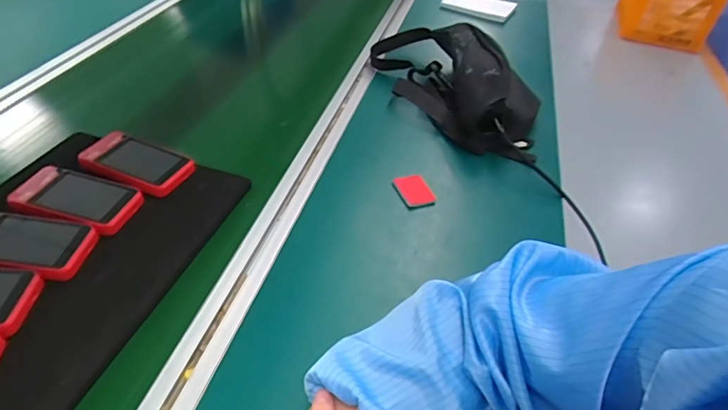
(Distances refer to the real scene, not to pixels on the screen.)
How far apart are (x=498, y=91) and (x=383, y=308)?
1.204ft

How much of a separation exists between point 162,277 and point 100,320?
72 mm

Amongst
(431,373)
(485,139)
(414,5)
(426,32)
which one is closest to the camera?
(431,373)

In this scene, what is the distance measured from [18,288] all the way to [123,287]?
8.6cm

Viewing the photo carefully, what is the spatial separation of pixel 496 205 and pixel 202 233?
1.166 ft

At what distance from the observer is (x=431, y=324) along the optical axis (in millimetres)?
360

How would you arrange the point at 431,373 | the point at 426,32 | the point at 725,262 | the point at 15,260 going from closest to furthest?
1. the point at 725,262
2. the point at 431,373
3. the point at 15,260
4. the point at 426,32

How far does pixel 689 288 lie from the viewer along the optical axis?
0.24 m

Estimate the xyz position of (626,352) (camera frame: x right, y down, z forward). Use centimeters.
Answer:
(14.5, 8.1, 26.9)

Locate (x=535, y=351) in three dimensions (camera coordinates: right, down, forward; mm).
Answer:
(108, 92, 305)

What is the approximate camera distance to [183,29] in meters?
2.47

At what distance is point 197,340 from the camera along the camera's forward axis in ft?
1.43

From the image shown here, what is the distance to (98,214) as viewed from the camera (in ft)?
2.29

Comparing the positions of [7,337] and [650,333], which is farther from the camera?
[7,337]

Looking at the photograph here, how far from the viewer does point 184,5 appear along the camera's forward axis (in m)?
2.37

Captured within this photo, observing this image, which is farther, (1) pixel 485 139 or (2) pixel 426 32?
(2) pixel 426 32

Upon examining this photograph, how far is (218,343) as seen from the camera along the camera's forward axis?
1.376 feet

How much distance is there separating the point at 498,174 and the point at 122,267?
0.46 m

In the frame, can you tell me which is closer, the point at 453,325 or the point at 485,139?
the point at 453,325

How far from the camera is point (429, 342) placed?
34.7 cm

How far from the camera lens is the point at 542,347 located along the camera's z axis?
305 mm

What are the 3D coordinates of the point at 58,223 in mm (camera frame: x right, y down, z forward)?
(-301, 19, 477)

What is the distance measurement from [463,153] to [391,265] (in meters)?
0.24
